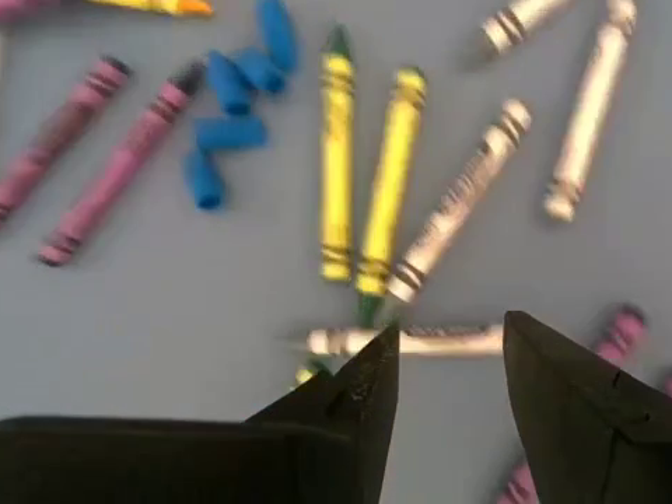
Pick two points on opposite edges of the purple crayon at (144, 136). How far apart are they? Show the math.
True size: about 9.2 cm
Opposite edges: (47, 264), (200, 64)
Size in pixels = sqrt((200 - 47)^2 + (264 - 64)^2) = 252 px
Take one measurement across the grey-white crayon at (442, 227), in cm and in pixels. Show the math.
True size: about 9.0 cm
Opposite edges: (378, 325), (523, 105)
Size in pixels = sqrt((523 - 378)^2 + (325 - 105)^2) = 263 px
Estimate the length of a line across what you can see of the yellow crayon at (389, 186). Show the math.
True size: about 9.0 cm
Opposite edges: (360, 324), (414, 69)
Size in pixels = sqrt((414 - 360)^2 + (324 - 69)^2) = 261 px
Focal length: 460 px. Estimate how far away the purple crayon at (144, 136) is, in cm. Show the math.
Distance = focal length * true size / size in pixels = 460 * 9.2 / 252 = 16.8 cm
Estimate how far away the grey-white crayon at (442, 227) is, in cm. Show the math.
Distance = focal length * true size / size in pixels = 460 * 9.0 / 263 = 15.7 cm
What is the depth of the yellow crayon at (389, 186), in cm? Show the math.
Distance = focal length * true size / size in pixels = 460 * 9.0 / 261 = 15.9 cm
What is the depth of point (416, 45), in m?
0.164
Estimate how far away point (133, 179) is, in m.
0.168
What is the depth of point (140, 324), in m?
0.165
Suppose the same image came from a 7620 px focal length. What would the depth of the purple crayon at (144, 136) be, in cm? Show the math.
Distance = focal length * true size / size in pixels = 7620 * 9.2 / 252 = 278.2 cm
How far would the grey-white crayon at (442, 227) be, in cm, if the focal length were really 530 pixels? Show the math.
Distance = focal length * true size / size in pixels = 530 * 9.0 / 263 = 18.1 cm
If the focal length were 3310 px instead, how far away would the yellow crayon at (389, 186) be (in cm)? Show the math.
Distance = focal length * true size / size in pixels = 3310 * 9.0 / 261 = 114.1 cm
